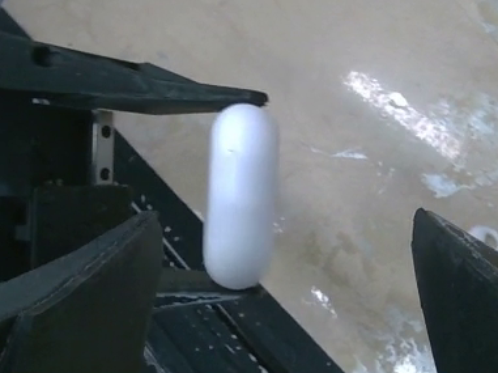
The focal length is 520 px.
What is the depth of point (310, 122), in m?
0.407
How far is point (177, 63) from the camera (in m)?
0.479
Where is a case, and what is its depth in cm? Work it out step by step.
Pixel: (242, 193)
Endpoints: (235, 288), (247, 105)
Size in pixels = √((247 - 235)² + (288 - 105)²) = 183 px
Actual size ≈ 6.4 cm
Depth = focal length × actual size / size in pixels = 520 × 6.4 / 183 = 18.2 cm
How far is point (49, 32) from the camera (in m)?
0.566
